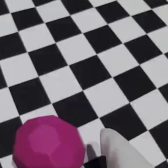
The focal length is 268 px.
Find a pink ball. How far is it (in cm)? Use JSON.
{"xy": [49, 150], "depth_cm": 10.6}
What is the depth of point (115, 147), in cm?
9.8
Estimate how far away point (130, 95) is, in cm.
15.4
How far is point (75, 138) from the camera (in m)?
0.115
